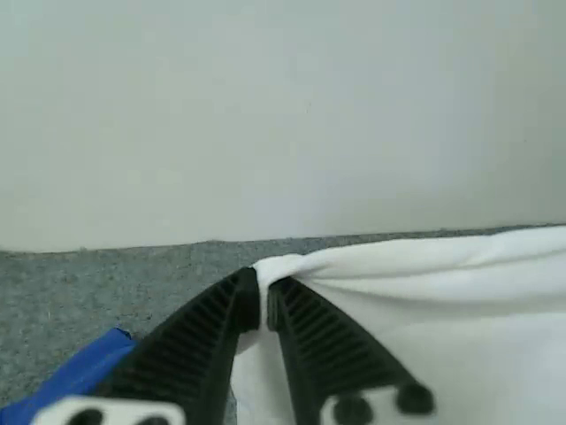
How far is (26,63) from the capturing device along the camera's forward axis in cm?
42.1

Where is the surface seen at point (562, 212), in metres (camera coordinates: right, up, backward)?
(0.385, 0.001, -0.550)

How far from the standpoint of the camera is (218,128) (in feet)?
1.534

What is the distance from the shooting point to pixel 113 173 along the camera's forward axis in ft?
1.630

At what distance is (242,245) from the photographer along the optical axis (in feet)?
1.795

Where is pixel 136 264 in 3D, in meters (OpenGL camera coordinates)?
(-0.191, -0.066, -0.526)

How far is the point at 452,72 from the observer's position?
43.9 cm

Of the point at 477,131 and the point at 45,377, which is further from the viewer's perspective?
the point at 477,131

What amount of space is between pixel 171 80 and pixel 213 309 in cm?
38.1

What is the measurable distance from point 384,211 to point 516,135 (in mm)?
179

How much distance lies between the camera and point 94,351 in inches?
14.14

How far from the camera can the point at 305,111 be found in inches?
18.08

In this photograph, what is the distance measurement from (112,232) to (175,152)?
0.156 meters

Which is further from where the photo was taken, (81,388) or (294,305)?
(81,388)

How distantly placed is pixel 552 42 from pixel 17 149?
612 millimetres

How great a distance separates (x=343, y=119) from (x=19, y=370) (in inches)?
17.17

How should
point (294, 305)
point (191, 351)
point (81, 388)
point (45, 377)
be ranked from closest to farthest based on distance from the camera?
point (191, 351) → point (294, 305) → point (81, 388) → point (45, 377)

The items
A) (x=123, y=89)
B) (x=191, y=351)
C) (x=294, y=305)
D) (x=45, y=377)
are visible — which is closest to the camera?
(x=191, y=351)

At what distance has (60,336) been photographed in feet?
1.427

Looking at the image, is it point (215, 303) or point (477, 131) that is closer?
point (215, 303)

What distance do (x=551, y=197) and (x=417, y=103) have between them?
24.4 cm

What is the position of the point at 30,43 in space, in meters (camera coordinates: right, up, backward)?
(-0.259, 0.174, -0.410)

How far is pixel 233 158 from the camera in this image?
49.0 cm
